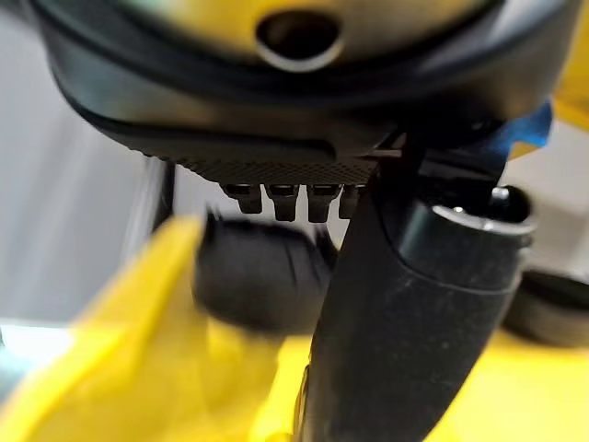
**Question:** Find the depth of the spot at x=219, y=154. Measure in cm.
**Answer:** 6.8 centimetres.

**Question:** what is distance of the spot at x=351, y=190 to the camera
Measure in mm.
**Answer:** 127 millimetres.

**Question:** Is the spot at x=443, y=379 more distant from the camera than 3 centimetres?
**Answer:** Yes.

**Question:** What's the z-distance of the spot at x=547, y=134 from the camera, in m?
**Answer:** Looks like 0.060 metres.

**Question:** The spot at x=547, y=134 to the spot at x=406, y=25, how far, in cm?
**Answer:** I'd say 4.2 centimetres.

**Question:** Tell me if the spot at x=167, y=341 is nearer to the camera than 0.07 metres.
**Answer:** No.

